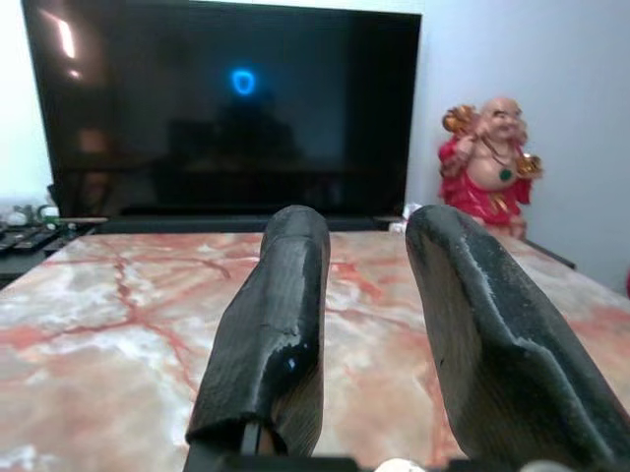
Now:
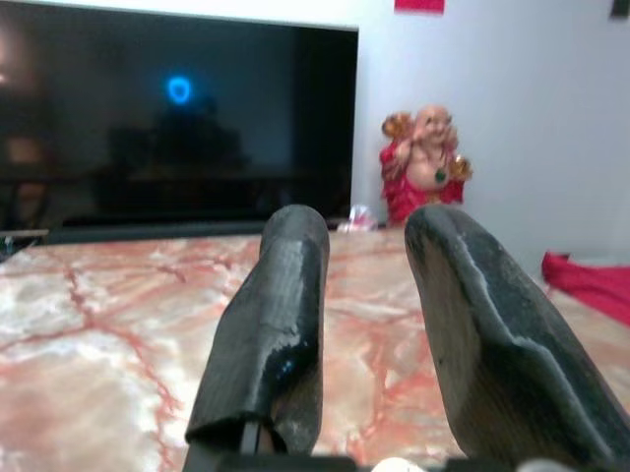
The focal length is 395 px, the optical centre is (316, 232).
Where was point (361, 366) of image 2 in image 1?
[418, 388]
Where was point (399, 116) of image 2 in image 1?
[462, 109]
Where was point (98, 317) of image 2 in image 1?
[142, 311]
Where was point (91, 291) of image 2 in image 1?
[137, 283]
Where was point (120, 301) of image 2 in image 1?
[164, 296]
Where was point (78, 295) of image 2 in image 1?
[124, 287]
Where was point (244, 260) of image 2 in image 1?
hidden
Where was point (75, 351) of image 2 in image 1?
[116, 347]
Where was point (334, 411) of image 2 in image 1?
[385, 441]
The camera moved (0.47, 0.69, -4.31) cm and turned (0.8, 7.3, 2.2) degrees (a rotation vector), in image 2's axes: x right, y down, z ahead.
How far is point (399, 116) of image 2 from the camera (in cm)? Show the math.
Match in image 1: (462, 109)
Lens distortion: small
Without the rotation = (462, 109) rotated by (-0.8, -7.3, -2.2) degrees = (402, 115)
Parallax in x = 402 - 399 = 3 px, too small to triangulate
Depth ≈ 134.8 cm
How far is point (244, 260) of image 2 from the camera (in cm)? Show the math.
Match in image 1: hidden, so can't triangulate
Depth ≈ 72.5 cm
